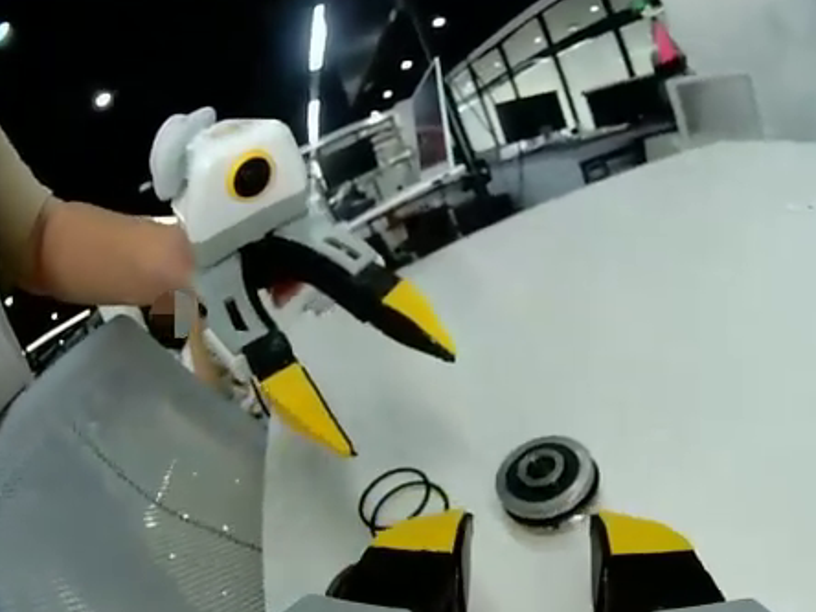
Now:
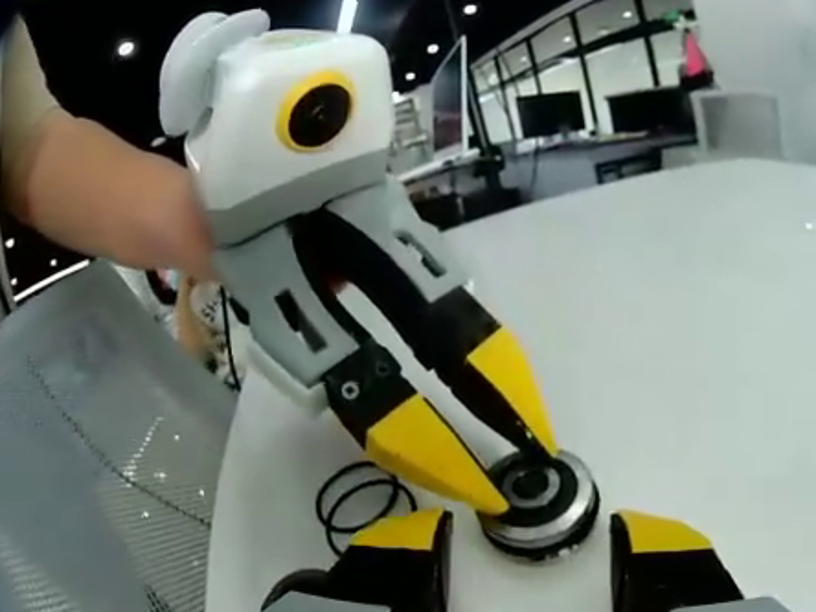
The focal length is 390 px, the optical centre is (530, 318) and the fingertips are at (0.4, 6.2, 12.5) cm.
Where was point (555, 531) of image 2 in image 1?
[562, 503]
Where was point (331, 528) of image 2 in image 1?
[375, 527]
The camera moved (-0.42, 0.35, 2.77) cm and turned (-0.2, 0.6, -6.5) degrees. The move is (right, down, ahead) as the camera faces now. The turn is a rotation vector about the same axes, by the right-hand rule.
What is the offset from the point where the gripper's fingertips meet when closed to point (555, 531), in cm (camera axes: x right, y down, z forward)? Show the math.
In image 1: (562, 503)
Lens distortion: too large to triangulate
Estimated depth: about 10.7 cm
Right of the camera: about 0.8 cm
Down from the camera: about 6.5 cm
From the fingertips = (right, down, depth) - fingertips = (0.8, 6.5, 10.7) - (0.4, 6.2, 12.5) = (0.4, 0.3, -1.8) cm
Would closing now pinch that exact spot? yes
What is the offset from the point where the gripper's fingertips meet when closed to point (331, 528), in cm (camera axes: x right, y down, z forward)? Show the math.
In image 1: (375, 527)
Lens distortion: too large to triangulate
Estimated depth: about 13.7 cm
Right of the camera: about -8.7 cm
Down from the camera: about 9.2 cm
From the fingertips = (right, down, depth) - fingertips = (-8.7, 9.2, 13.7) - (0.4, 6.2, 12.5) = (-9.1, 3.0, 1.2) cm
Would closing now pinch that exact spot? no
